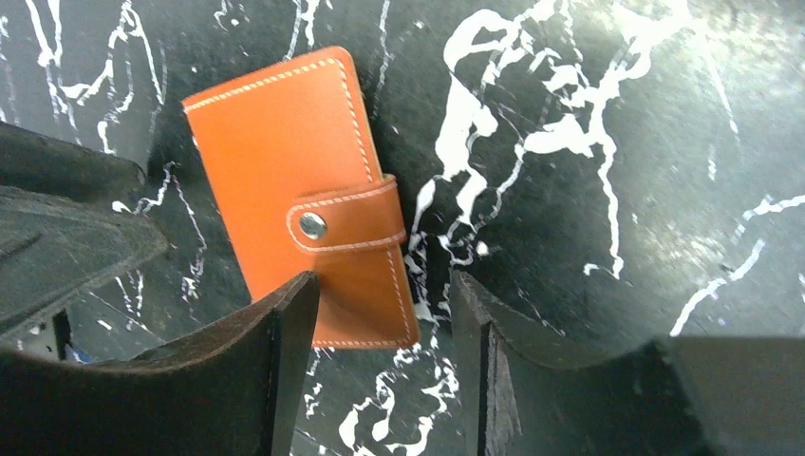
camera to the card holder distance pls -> That's 0.142 m.
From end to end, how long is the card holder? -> Maybe 0.106 m.
